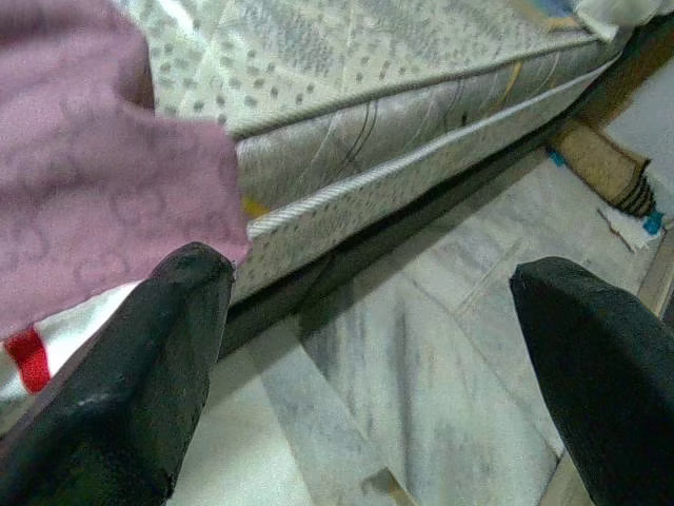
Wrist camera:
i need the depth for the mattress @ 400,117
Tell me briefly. I'd estimate 0.383 m.
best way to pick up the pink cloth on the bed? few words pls Pinch a loose edge, lift gently
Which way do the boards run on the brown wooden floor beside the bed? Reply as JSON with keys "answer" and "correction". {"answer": null, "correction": "The floor isn't brown wood; it is pale grey and white marble-like tile."}
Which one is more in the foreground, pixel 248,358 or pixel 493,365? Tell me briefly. The closer one is pixel 248,358.
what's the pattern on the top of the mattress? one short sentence It has small dark spots on a pale background, with greyish patterned patches.
